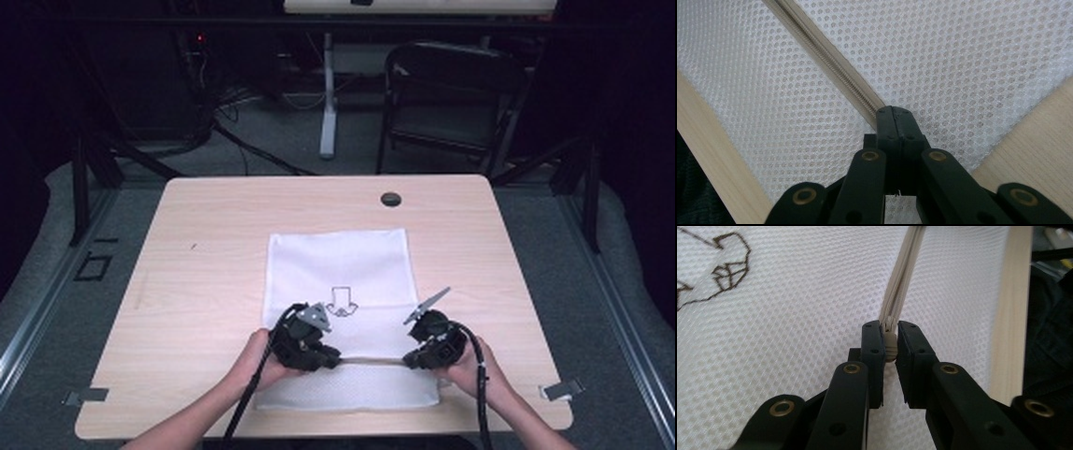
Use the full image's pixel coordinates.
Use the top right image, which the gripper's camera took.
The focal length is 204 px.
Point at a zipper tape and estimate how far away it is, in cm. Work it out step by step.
Pixel: (831, 56)
Edge pixels: (818, 65), (836, 49)
Span in pixels = sqrt((836 - 818)^2 + (65 - 49)^2) = 24 px
Real span ≈ 1.5 cm
Distance = focal length * real span / span in pixels = 204 * 1.5 / 24 = 12.8 cm
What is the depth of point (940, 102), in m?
0.11
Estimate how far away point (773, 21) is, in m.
0.13
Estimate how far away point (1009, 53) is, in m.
0.10
